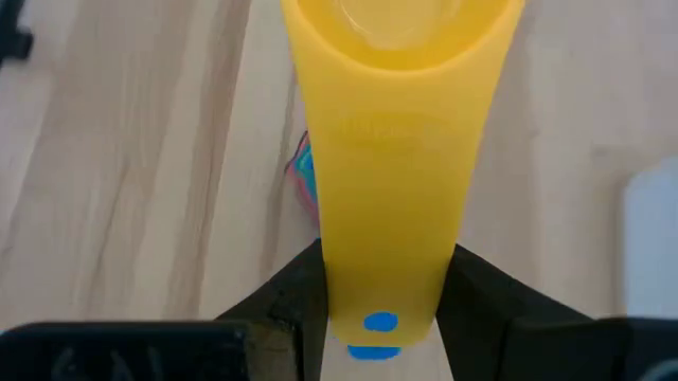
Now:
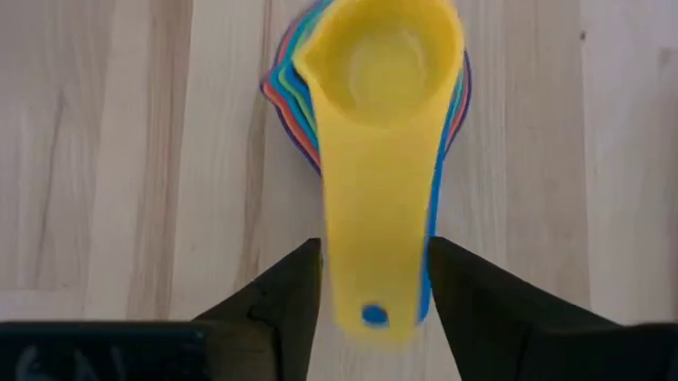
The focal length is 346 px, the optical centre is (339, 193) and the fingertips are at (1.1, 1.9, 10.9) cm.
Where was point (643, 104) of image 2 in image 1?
[581, 188]
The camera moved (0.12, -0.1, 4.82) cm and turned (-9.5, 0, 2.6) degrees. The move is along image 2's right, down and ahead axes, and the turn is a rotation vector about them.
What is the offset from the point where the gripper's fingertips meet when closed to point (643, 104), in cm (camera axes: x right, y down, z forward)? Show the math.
Match in image 1: (581, 188)
Lens distortion: small
Without the rotation = (581, 188) rotated by (9.5, 0, -2.6) degrees = (584, 119)
Parallax in x = 584 - 643 = -59 px
Pixels from centre = 584 - 339 = 245 px
Depth = (focal length * move right - pixels from centre * move ahead) / parallax = (346 * 0.12 - 245 * 4.82) / (-59) = (41.52 - 1180.9) / (-59) = -1139.38 / (-59) = 19.3 cm
Right of the camera ~ 17.2 cm
Down from the camera ~ -5.1 cm
Offset = (right, down, depth) - fingertips = (17.2, -5.1, 19.3) - (1.1, 1.9, 10.9) = (16.1, -7.0, 8.4) cm
Between the fingers? no
